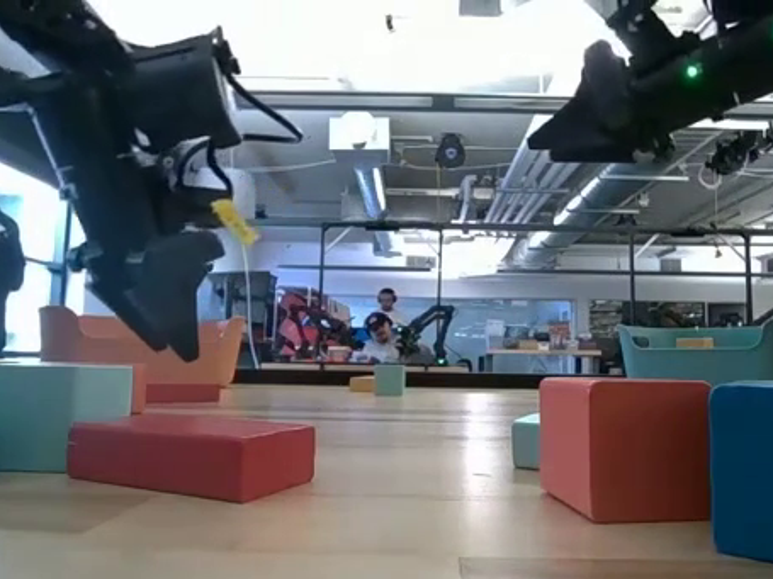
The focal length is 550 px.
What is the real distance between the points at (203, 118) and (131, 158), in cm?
6.2
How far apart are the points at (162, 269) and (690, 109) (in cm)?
39.6
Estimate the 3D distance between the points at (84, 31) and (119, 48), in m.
0.02
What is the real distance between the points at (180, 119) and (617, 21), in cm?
34.2
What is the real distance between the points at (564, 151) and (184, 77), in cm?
32.9
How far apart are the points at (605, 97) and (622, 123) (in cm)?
2.5
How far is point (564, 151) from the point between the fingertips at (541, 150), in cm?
2.7
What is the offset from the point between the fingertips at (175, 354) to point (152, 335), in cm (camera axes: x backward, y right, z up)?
-1.2, -2.5, 1.5
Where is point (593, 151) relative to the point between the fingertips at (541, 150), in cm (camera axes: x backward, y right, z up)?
0.0, 4.8, -0.2
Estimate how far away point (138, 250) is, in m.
0.34
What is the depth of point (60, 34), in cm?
35.8
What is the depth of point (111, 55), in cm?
37.5
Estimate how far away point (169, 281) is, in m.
0.35
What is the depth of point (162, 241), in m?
0.35
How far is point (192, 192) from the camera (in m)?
0.43
